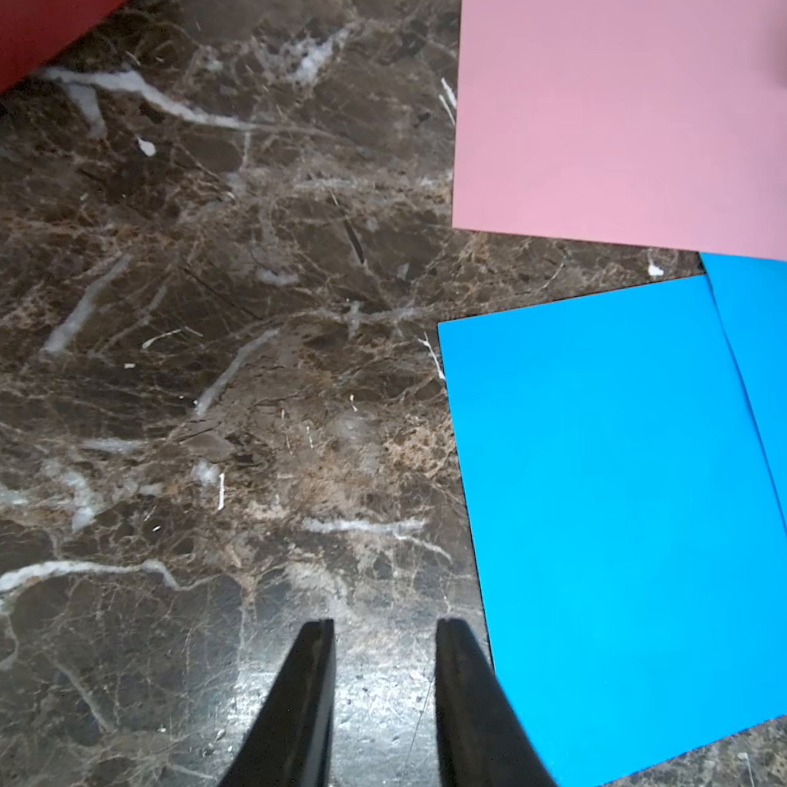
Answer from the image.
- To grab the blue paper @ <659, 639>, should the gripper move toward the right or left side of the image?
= right
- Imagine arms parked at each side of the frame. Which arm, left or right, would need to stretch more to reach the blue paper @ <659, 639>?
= left
